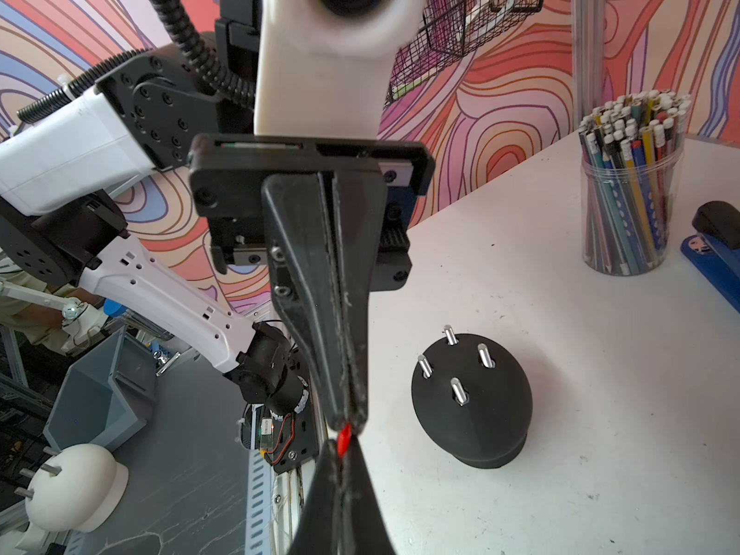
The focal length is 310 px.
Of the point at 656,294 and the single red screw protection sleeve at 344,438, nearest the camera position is the single red screw protection sleeve at 344,438.
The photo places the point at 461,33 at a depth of 45.4cm.
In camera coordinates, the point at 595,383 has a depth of 36.7cm.
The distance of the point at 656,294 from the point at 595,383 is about 14.2cm.
